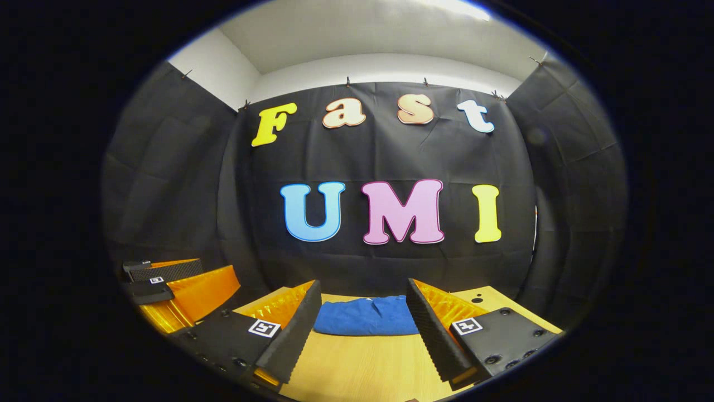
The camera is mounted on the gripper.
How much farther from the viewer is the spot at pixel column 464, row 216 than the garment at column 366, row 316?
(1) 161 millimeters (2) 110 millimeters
(1) 161 millimeters
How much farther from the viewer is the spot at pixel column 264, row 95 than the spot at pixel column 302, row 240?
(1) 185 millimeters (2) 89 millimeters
(1) 185 millimeters
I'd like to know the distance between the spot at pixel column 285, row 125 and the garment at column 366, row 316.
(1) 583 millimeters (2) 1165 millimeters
(2) 1165 millimeters
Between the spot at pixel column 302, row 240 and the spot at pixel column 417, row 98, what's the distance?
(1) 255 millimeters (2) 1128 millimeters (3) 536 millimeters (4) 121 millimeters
(2) 1128 millimeters
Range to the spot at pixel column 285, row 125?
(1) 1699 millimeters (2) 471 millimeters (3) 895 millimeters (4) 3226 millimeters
(3) 895 millimeters
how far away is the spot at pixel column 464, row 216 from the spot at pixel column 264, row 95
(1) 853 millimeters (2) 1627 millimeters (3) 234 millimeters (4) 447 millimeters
(2) 1627 millimeters
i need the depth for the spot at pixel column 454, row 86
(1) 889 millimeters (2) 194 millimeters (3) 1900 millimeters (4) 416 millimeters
(1) 889 millimeters
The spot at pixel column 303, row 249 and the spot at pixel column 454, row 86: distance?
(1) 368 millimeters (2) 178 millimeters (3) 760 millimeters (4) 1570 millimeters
(4) 1570 millimeters
